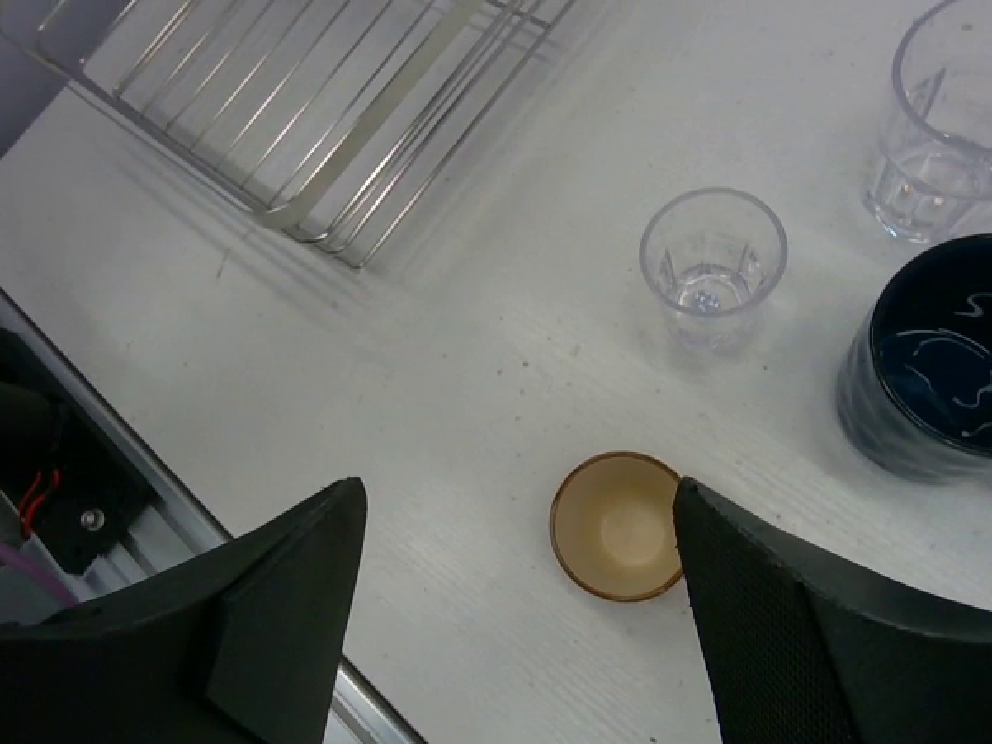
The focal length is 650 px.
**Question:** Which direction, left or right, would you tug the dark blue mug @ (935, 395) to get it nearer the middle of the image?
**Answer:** left

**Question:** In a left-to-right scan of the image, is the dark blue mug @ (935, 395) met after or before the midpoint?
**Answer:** after

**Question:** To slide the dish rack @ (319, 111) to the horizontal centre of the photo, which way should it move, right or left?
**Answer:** right

